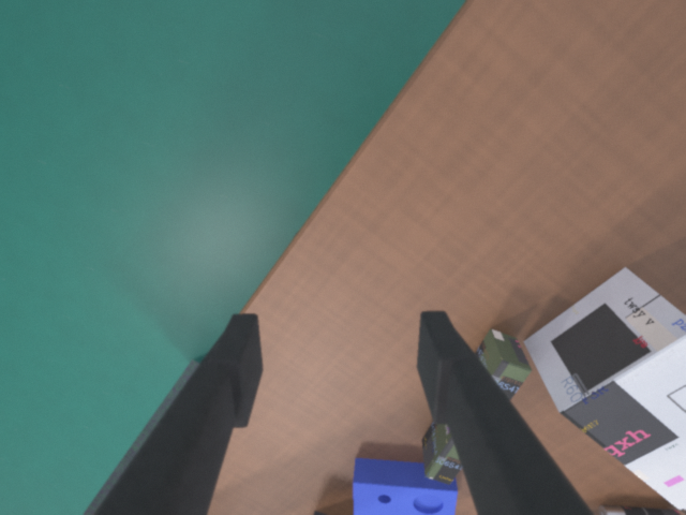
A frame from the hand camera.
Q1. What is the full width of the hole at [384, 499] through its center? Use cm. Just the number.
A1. 1.0

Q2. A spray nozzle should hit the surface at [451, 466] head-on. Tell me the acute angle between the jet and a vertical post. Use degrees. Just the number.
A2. 0

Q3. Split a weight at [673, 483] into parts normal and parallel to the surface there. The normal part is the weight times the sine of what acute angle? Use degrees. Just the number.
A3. 90

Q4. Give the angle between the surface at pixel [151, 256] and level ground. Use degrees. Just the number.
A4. 0

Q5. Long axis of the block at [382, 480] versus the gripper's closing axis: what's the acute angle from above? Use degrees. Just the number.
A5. 1

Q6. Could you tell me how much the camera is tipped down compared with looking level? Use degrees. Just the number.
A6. 65

